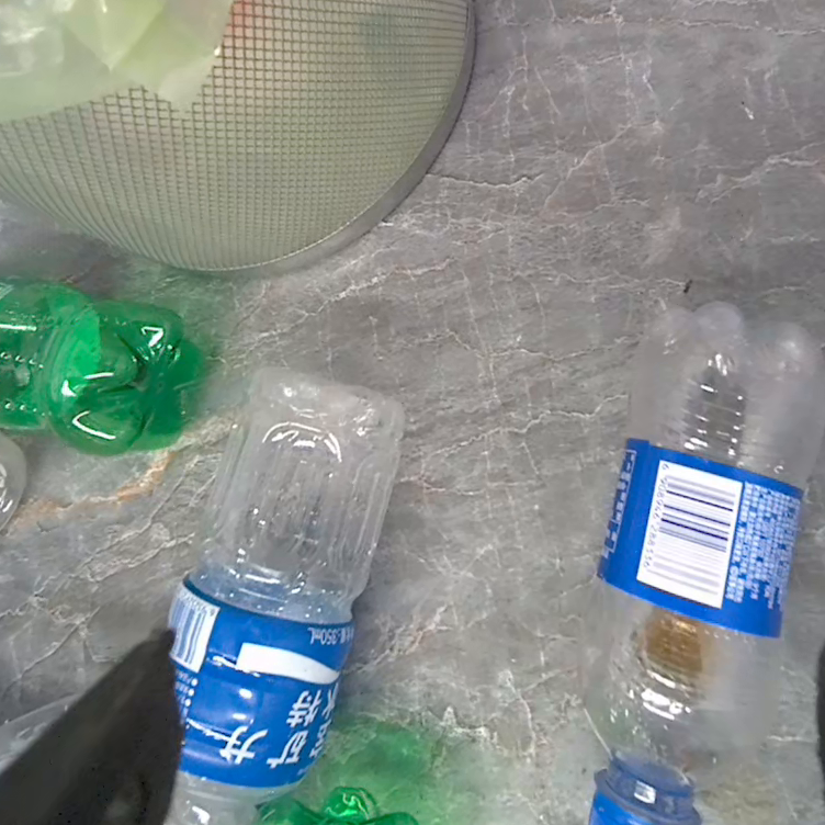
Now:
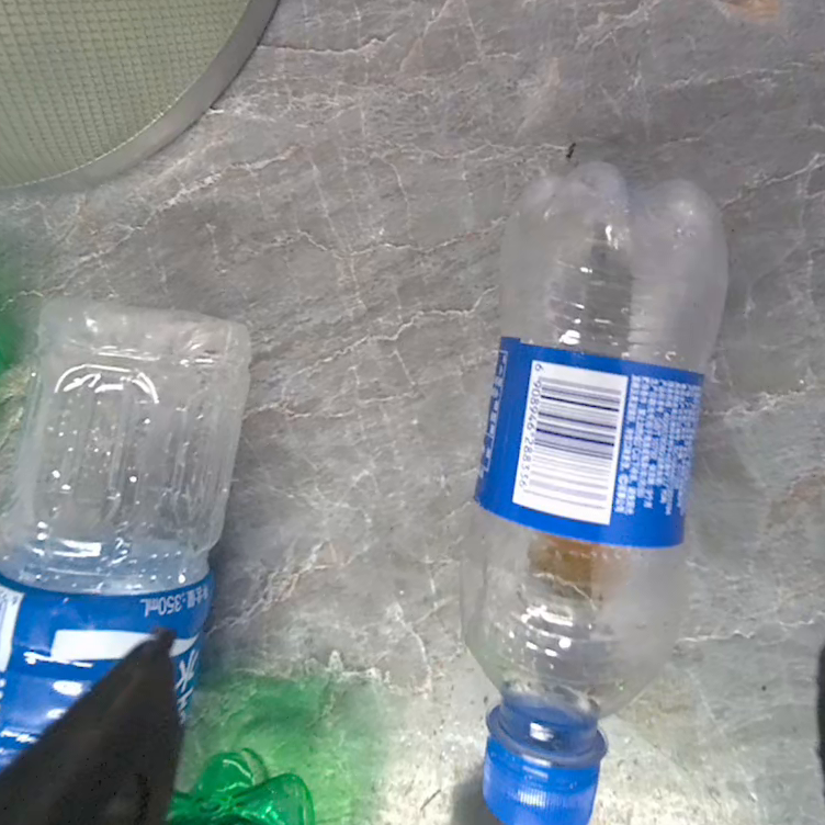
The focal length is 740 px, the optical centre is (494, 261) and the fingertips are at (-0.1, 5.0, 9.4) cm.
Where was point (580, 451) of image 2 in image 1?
[698, 541]
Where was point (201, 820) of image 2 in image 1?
out of view
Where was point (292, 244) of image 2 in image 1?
[441, 340]
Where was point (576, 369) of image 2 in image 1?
[698, 471]
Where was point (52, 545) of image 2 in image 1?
[247, 570]
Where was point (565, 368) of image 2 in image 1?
[688, 469]
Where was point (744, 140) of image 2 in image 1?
out of view
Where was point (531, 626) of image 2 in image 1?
[650, 687]
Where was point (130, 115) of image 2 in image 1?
[320, 223]
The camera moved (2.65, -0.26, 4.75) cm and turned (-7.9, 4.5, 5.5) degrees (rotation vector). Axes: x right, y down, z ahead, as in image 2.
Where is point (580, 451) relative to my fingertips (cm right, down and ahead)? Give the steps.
In image 1: (698, 541)
Lens distortion: small
Corrected for the turn = (698, 541) rotated by (7.9, -4.5, -5.5) degrees = (650, 409)
Disparity in x = 650 − 580 = 70 px
Pixels from centre = 650 − 494 = 156 px
Depth = (focal length × move right − pixels from centre × move ahead) ÷ disparity = (740 × 2.65 − 156 × 4.75) ÷ 70 = (1961 − 741) ÷ 70 = 1220 ÷ 70 = 17.4 cm
Right of the camera ≈ 2.0 cm
Down from the camera ≈ 4.2 cm
From the fingertips = (right, down, depth) − fingertips = (2.0, 4.2, 17.4) − (-0.1, 5.0, 9.4) = (2.1, -0.8, 8.0) cm
If I closed now, would that point be between the fingertips? no
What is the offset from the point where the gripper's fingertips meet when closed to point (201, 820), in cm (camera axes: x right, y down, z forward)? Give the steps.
In image 1: out of view, so can't triangulate
Depth ≈ 20.6 cm
Right of the camera ≈ -8.2 cm
Down from the camera ≈ 14.6 cm
From the fingertips = (right, down, depth) − fingertips = (-8.2, 14.6, 20.6) − (-0.1, 5.0, 9.4) = (-8.1, 9.6, 11.2) cm
If I closed now, would that point be between the fingertips? no
